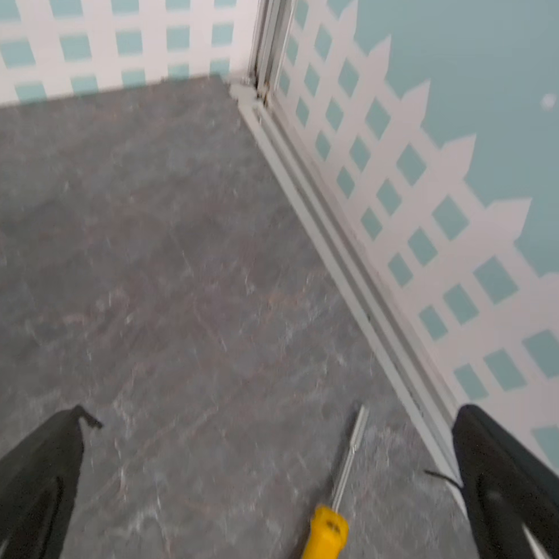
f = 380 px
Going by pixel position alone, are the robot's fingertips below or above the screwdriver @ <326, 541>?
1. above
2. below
1.
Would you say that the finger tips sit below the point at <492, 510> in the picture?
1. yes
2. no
2.
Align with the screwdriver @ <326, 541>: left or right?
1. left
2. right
2.
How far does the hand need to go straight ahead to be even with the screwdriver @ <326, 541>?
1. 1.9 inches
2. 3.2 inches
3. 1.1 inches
2.
